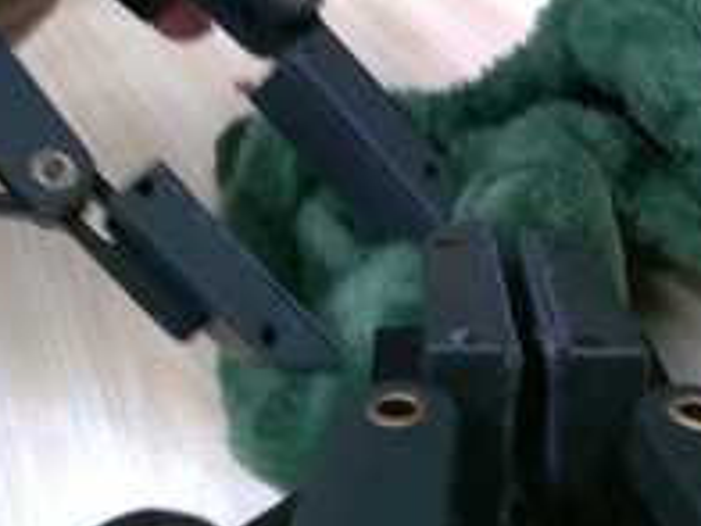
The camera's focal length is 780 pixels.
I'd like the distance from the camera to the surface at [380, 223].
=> Close to 14.8 cm.
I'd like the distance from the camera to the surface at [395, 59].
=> Close to 25.8 cm.
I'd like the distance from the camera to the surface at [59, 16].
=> Close to 32.7 cm.
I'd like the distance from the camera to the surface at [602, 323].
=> Close to 7.7 cm.
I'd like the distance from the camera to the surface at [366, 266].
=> Close to 14.8 cm.
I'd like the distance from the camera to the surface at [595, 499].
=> Close to 7.6 cm.
